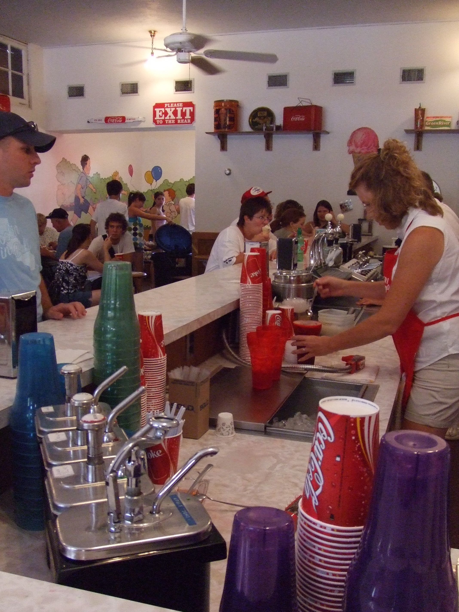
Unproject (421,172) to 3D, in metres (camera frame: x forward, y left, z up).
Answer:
(2.34, -0.77, 0.54)

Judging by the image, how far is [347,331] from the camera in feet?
7.29

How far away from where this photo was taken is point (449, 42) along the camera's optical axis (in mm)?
7379

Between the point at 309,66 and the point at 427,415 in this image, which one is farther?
the point at 309,66

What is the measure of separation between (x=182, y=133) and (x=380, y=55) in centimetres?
711

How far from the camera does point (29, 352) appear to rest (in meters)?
1.19

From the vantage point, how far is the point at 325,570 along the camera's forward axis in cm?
71

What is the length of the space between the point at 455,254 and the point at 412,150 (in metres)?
6.09

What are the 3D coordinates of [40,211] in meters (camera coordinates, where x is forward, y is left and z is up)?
(10.27, 3.32, 1.66)

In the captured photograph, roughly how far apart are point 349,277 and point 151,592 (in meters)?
3.58

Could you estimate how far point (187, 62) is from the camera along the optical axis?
23.5 feet

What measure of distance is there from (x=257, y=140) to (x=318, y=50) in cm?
143

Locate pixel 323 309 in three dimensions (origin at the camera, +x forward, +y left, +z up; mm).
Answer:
(3406, -550, -18)

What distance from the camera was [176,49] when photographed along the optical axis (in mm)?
6293

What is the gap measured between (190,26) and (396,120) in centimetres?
301

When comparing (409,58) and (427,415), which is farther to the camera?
(409,58)

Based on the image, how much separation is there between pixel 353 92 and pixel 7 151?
6292 millimetres

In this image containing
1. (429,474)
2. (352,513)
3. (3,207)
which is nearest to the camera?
(429,474)

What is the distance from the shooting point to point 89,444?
903mm

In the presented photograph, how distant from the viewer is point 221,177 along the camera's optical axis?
8539 mm

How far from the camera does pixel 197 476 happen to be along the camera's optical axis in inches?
53.6

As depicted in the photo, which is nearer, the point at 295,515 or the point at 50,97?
the point at 295,515

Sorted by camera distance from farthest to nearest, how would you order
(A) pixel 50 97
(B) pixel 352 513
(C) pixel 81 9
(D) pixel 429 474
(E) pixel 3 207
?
(A) pixel 50 97
(C) pixel 81 9
(E) pixel 3 207
(B) pixel 352 513
(D) pixel 429 474
